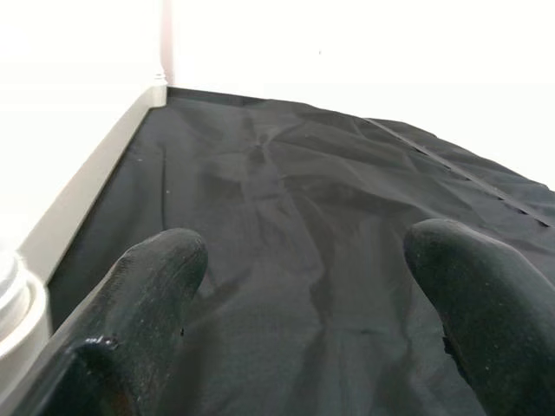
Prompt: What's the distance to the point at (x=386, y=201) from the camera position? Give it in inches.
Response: 11.5

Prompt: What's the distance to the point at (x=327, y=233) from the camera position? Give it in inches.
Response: 10.1

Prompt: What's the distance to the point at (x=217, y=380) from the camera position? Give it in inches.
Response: 5.7

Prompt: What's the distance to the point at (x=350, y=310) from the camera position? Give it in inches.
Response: 7.6

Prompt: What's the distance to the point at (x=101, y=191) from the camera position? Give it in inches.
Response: 10.6

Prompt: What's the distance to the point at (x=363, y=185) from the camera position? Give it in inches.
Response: 12.7

